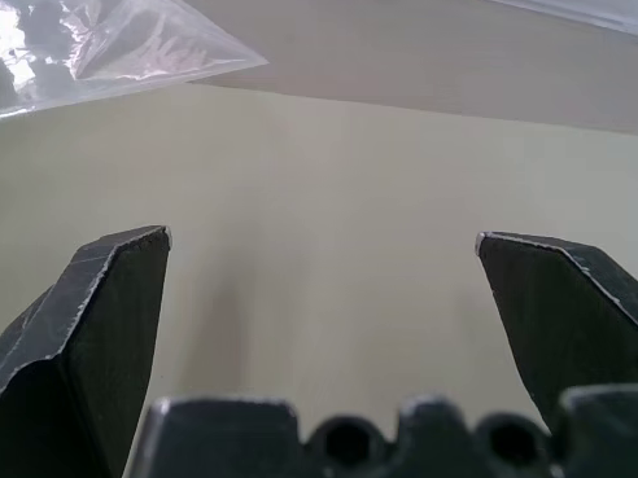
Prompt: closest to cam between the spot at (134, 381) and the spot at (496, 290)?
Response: spot at (134, 381)

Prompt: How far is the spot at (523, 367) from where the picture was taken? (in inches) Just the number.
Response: 3.6

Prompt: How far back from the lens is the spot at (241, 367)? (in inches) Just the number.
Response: 4.6

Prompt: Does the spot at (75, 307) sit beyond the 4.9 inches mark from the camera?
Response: no

